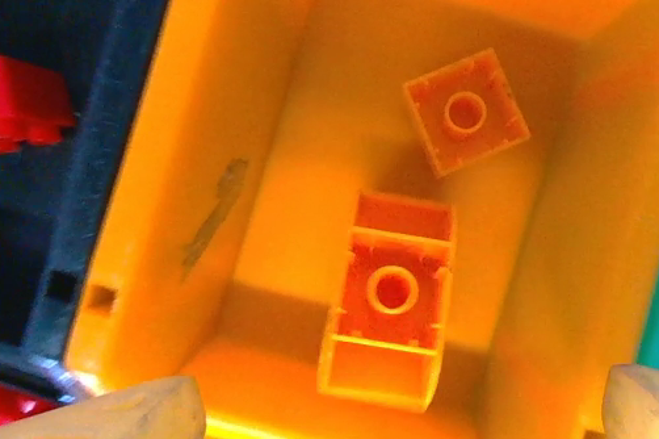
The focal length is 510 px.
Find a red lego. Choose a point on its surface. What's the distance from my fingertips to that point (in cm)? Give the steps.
Where the fingertips would meet: pixel (403, 395), depth: about 9.3 cm
Red lego: pixel (17, 96), depth: about 16.0 cm
Forward = object depth - fingertip depth = 16.0 - 9.3 = 6.7 cm
Right of the fingertips: about -12.1 cm
Down from the fingertips: about -6.8 cm
Straight-line distance = sqrt(forward^2 + right^2 + down^2) = sqrt(6.7^2 + (-12.1)^2 + (-6.8)^2) = 15.4 cm
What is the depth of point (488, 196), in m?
0.186
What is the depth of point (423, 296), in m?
0.147
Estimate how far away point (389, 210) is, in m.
0.151
